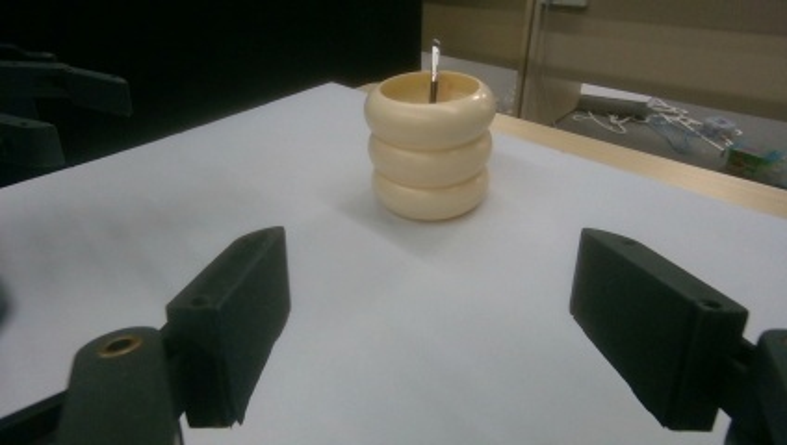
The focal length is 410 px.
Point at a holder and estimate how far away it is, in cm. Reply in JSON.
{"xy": [431, 143], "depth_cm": 29.2}
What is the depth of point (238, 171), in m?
0.43
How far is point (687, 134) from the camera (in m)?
1.98
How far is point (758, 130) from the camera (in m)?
1.85
